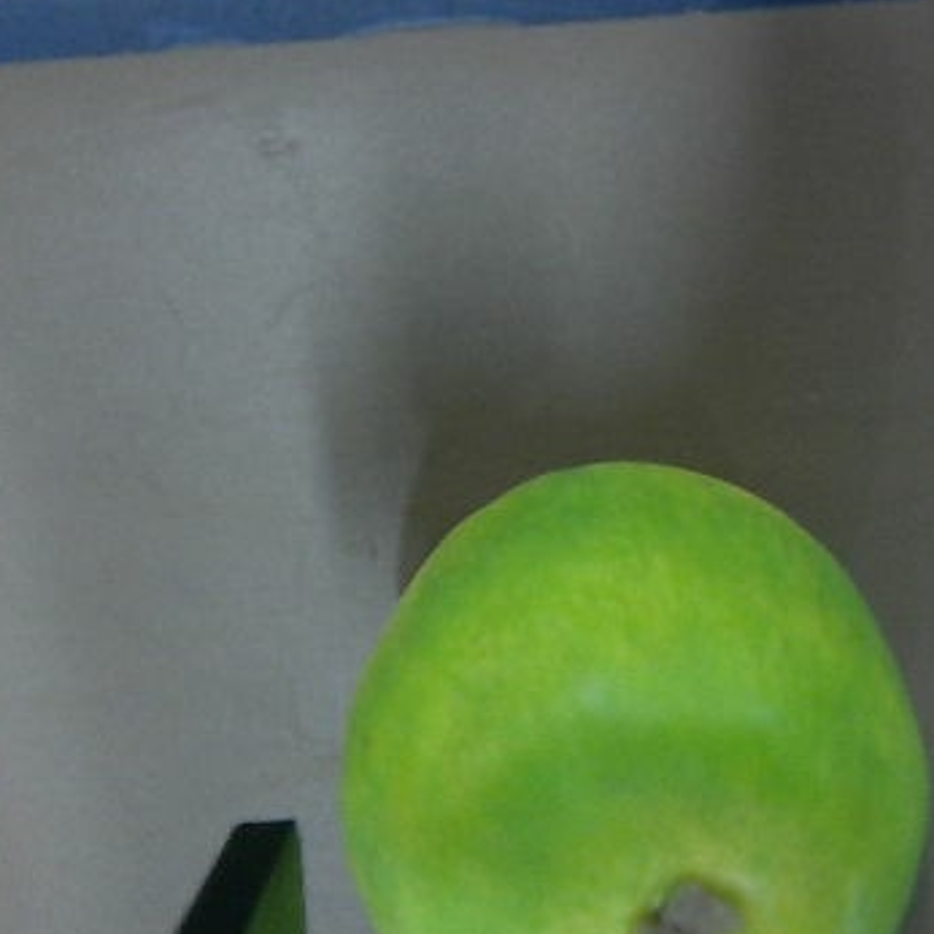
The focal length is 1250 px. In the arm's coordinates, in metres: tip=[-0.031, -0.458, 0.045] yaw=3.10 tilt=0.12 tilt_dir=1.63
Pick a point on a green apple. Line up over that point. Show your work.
Green apple: pixel (635, 759)
Where the gripper would land: (676, 842)
Offset right in the image ~ -0.006 m
Offset up in the image ~ 0.019 m
Image right, in the arm's axes = (cos(yaw), sin(yaw)) = (cos(3.10), sin(3.10)) = (-0.999, 0.042)
Image up, in the arm's axes = (-sin(yaw), cos(yaw)) = (-0.042, -0.999)
Move = offset right * image right + offset up * image up = -0.006 * (-0.999, 0.042) + 0.019 * (-0.042, -0.999) = (0.005, -0.019) m
Goal = tip + move = (-0.031, -0.458) + (0.005, -0.019) = (-0.026, -0.477) m
Distance to move = sqrt(0.005**2 + (-0.019)**2) = 0.01965 m
Lined up before the move (within 0.02 m)? 0.01965 < 0.02, so yes
